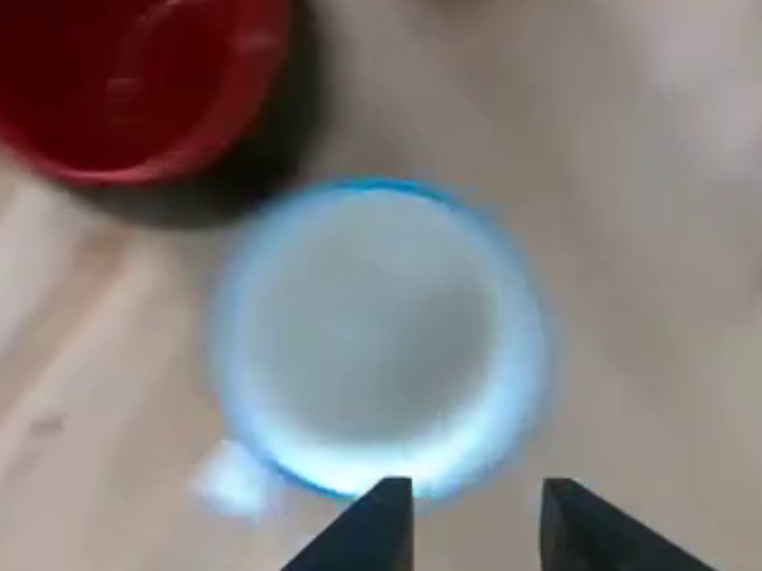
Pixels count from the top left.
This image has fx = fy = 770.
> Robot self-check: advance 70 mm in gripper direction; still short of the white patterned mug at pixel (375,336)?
yes
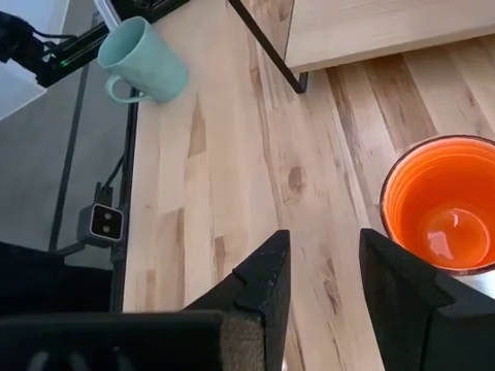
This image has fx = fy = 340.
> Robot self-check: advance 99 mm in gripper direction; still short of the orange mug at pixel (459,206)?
yes
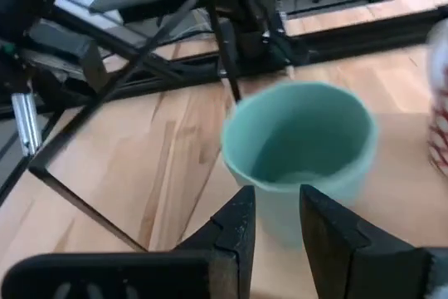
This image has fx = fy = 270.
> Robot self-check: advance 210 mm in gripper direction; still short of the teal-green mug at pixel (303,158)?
no
